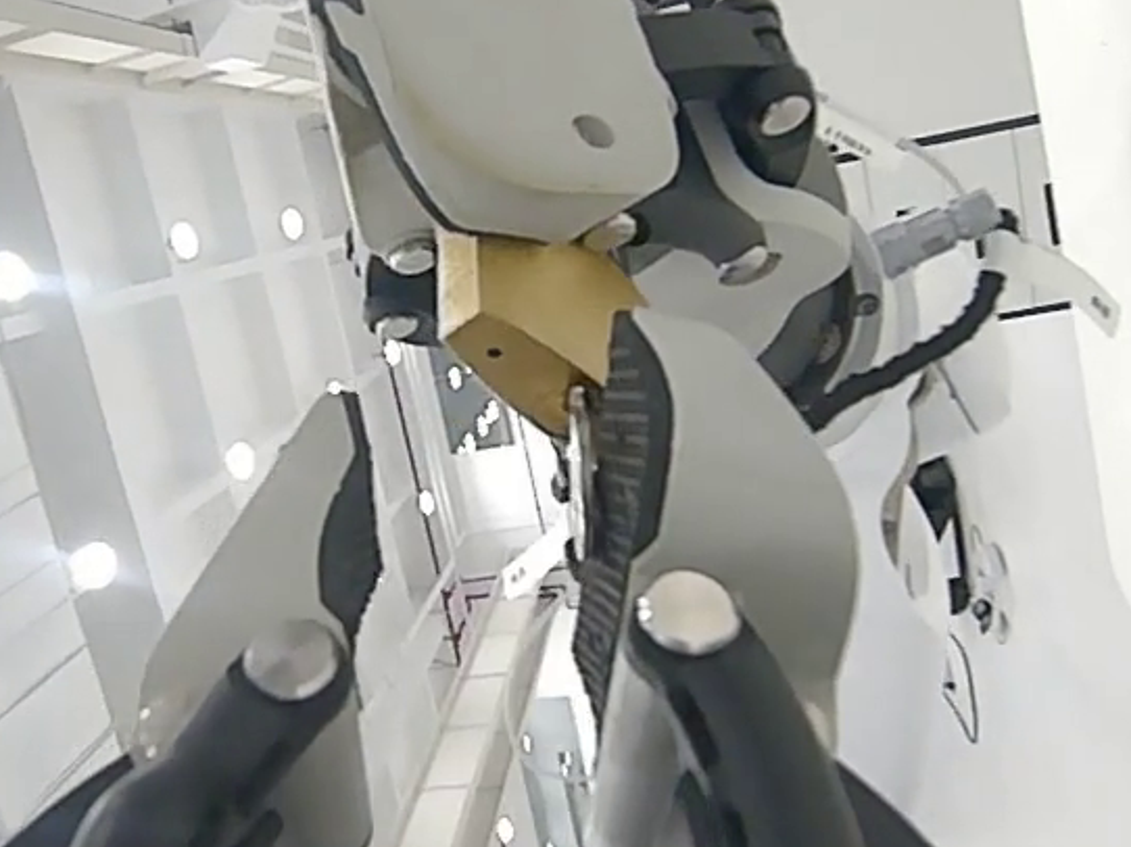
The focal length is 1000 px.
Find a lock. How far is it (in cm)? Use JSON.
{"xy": [535, 320], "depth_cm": 17.2}
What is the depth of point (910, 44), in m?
2.036
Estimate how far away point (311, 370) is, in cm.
755.6
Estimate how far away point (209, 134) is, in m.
6.585
